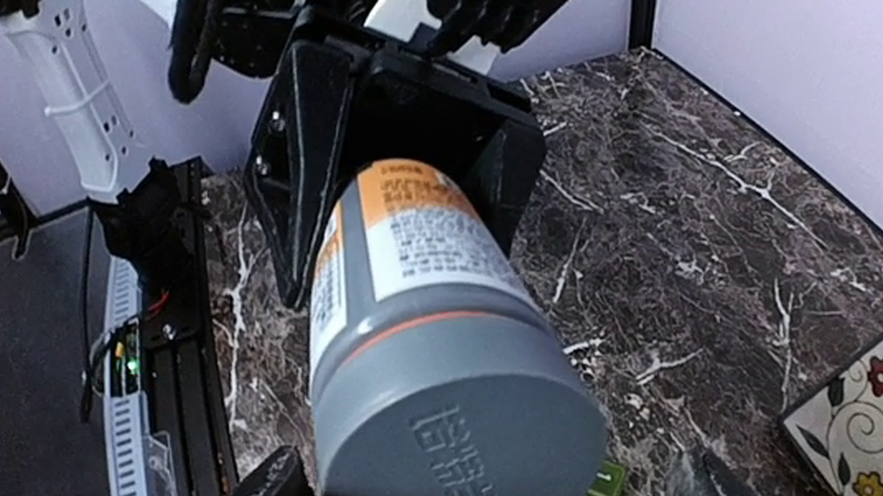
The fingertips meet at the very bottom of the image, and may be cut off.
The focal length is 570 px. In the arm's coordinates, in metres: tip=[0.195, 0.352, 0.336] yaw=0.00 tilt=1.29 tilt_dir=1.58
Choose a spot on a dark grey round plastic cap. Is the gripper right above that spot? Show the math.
Dark grey round plastic cap: at (462, 440)
Spot straight below the gripper: (493, 480)
Gap right in the image ≈ -0.004 m
Gap up in the image ≈ 0.000 m
Image right, in the arm's axes = (cos(yaw), sin(yaw)) = (cos(0.00), sin(0.00)) = (1.000, 0.000)
Image up, in the arm's axes = (-sin(yaw), cos(yaw)) = (0.000, 1.000)
Move = gap right × image right + gap up × image up = -0.004 × (1.000, 0.000) + 0.000 × (0.000, 1.000) = (-0.004, 0.000) m
Goal = tip + move = (0.195, 0.352) + (-0.004, 0.000) = (0.191, 0.352) m
Distance to move = √((-0.004)² + 0.000²) = 0.004 m
Lined up (within 0.02 m)? 0.004 < 0.02, so yes
